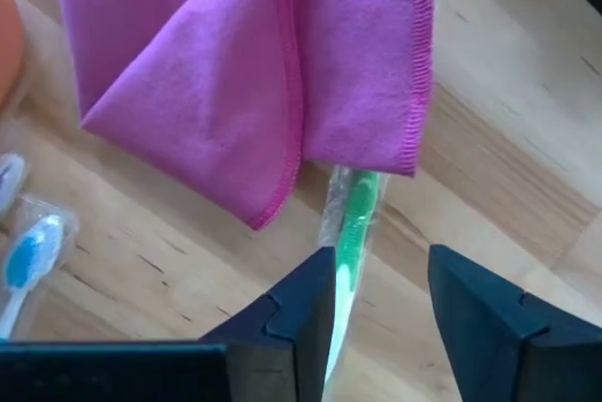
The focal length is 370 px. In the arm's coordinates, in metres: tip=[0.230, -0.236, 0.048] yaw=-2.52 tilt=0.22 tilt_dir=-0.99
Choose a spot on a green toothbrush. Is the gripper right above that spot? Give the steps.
Green toothbrush: pixel (353, 222)
Going straight down, the gripper lands at: (375, 218)
Gap right in the image ≈ -0.010 m
Gap up in the image ≈ -0.002 m
Image right, in the arm's axes = (cos(yaw), sin(yaw)) = (cos(-2.52), sin(-2.52)) = (-0.813, -0.582)
Image up, in the arm's axes = (-sin(yaw), cos(yaw)) = (0.582, -0.813)
Move = gap right * image right + gap up * image up = -0.010 * (-0.813, -0.582) + (-0.002) * (0.582, -0.813) = (0.007, 0.007) m
Target = tip + move = (0.230, -0.236) + (0.007, 0.007) = (0.237, -0.229) m
Distance to move = sqrt(0.007^2 + 0.007^2) = 0.010 m
Lined up (within 0.02 m)? 0.010 < 0.02, so yes
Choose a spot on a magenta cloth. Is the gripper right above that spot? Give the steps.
Magenta cloth: pixel (253, 73)
Going straight down, the gripper lands at: (375, 218)
Gap right in the image ≈ -0.048 m
Gap up in the image ≈ 0.059 m
Image right, in the arm's axes = (cos(yaw), sin(yaw)) = (cos(-2.52), sin(-2.52)) = (-0.813, -0.582)
Image up, in the arm's axes = (-sin(yaw), cos(yaw)) = (0.582, -0.813)
Move = gap right * image right + gap up * image up = -0.048 * (-0.813, -0.582) + 0.059 * (0.582, -0.813) = (0.073, -0.020) m
Target = tip + move = (0.230, -0.236) + (0.073, -0.020) = (0.303, -0.256) m
Distance to move = sqrt(0.073^2 + (-0.020)^2) = 0.076 m
Lined up (within 0.02 m)? 0.076 >= 0.02, so no
